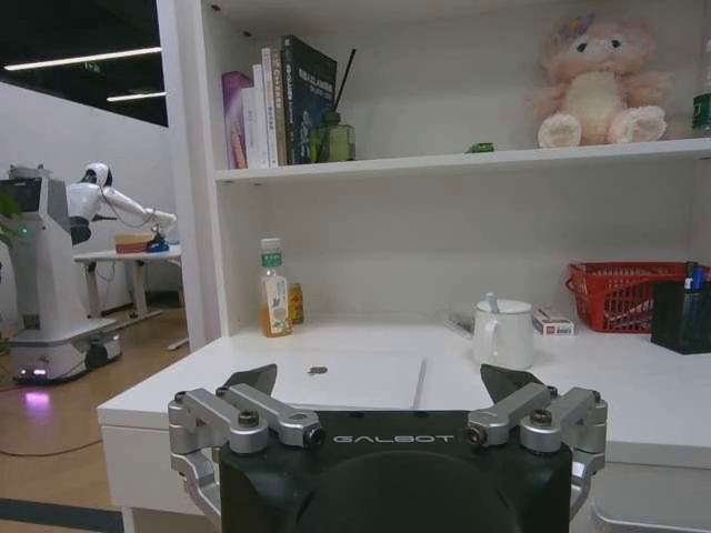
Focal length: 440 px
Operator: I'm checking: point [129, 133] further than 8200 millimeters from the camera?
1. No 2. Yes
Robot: 1. No
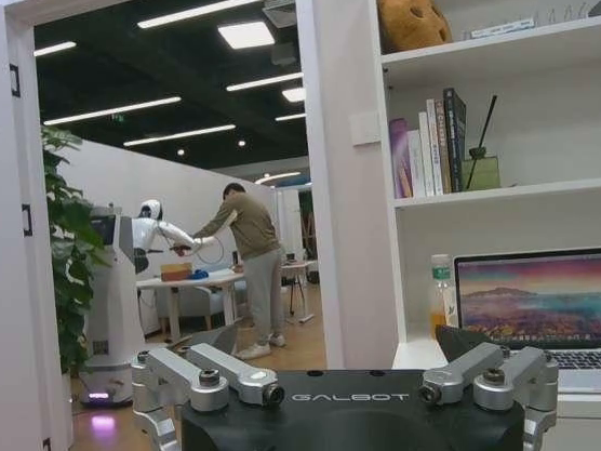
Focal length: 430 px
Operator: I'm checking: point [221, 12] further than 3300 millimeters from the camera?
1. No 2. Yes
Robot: 2. Yes
